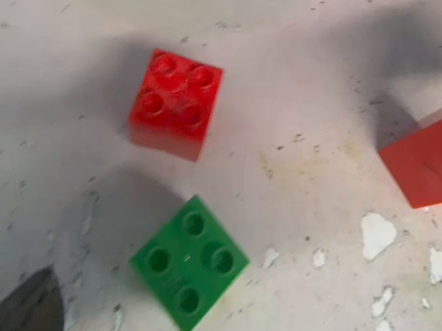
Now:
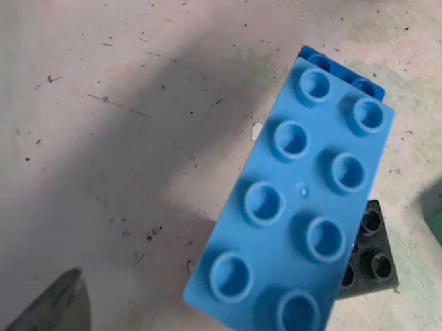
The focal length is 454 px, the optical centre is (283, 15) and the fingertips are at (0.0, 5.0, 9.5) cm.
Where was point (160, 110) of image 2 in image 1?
[402, 28]
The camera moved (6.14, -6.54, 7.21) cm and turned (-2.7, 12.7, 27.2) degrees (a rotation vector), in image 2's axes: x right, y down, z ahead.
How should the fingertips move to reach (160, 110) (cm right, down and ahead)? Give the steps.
Same point in image 1: (402, 28)
Lens distortion: small
Without the rotation = (402, 28) rotated by (2.7, -12.7, -27.2) degrees = (291, -24)
Parallax in y = -24 - 110 = -134 px
Pixels from centre = -24 - 15 = -39 px
Depth = (focal length × move down - pixels from centre × move ahead) / parallax = (454 × (-6.54) - (-39) × 7.21) / (-134) = (-2969.16 - (-281.19)) / (-134) = -2687.97 / (-134) = 20.1 cm
Right of the camera ≈ -5.4 cm
Down from the camera ≈ 3.9 cm
From the fingertips = (right, down, depth) - fingertips = (-5.4, 3.9, 20.1) - (0.0, 5.0, 9.5) = (-5.4, -1.1, 10.6) cm
Between the fingers? no
